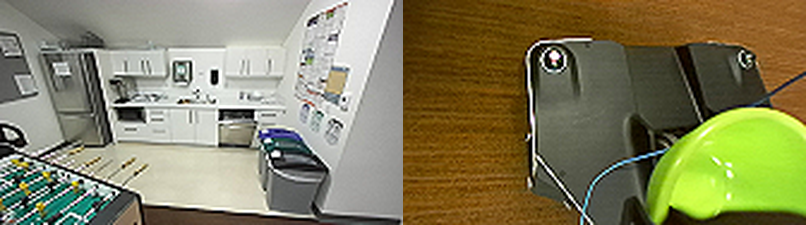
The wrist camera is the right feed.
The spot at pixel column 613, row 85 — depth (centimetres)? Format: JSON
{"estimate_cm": 49.1}
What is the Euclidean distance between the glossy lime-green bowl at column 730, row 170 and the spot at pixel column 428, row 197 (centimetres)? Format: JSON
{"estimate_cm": 79.0}
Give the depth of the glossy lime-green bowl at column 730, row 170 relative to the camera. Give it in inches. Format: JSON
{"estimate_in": 5.8}
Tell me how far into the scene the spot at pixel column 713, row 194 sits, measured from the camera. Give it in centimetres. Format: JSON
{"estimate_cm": 14.4}
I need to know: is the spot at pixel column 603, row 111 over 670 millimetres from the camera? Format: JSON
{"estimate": false}
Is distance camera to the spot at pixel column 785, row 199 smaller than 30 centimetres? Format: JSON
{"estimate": true}
